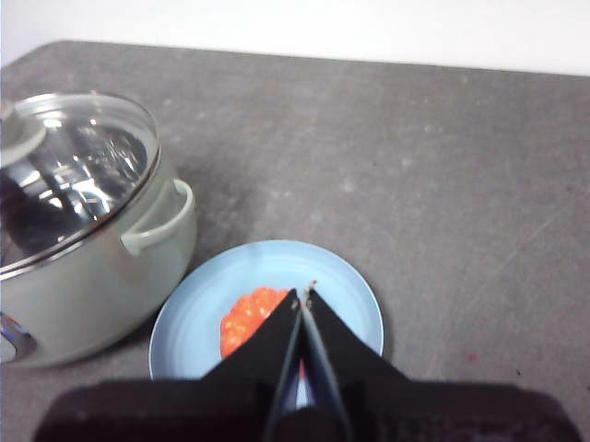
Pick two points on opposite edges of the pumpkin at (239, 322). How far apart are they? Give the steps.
True span: about 6.1 cm
Endpoints: (220, 345), (270, 287)
Span in the image = sqrt((270 - 220)^2 + (345 - 287)^2) = 77 px
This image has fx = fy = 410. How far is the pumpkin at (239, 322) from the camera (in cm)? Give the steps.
Distance = focal length * true span / span in the image = 410 * 6.1 / 77 = 32.5 cm
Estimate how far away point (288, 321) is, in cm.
10.4
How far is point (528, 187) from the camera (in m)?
0.49
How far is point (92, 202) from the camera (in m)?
0.47
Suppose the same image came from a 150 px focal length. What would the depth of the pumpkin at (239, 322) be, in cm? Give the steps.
Distance = focal length * true span / span in the image = 150 * 6.1 / 77 = 11.9 cm
